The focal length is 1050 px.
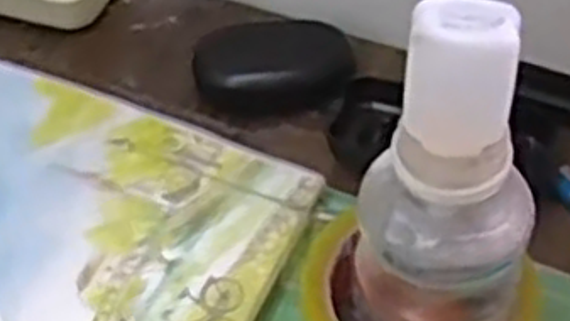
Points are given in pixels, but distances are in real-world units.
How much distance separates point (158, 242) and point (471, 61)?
217 millimetres

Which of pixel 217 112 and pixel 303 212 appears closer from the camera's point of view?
pixel 303 212

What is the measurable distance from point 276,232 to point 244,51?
123mm

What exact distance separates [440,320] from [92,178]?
0.200 metres

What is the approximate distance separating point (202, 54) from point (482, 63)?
273 millimetres

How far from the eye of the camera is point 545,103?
53.3cm

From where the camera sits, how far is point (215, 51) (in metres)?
0.569

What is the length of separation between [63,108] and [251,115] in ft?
0.331

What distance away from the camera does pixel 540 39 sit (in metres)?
0.551

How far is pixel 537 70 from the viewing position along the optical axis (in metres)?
0.549

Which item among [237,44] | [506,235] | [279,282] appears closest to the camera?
[506,235]

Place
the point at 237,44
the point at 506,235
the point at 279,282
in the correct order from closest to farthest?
the point at 506,235
the point at 279,282
the point at 237,44

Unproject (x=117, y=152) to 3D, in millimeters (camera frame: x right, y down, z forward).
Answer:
(-84, -4, 524)

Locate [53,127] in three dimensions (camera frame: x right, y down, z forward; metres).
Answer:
(-0.119, -0.017, 0.533)

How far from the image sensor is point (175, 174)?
51.3cm

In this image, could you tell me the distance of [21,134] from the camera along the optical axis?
1.742ft

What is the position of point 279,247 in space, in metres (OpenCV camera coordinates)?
(-0.002, 0.040, 0.486)

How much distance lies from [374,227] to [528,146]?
0.574 ft

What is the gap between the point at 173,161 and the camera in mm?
518

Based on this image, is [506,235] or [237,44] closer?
[506,235]

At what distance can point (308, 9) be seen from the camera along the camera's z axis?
1.990 ft

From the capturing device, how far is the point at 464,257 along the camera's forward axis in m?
0.366
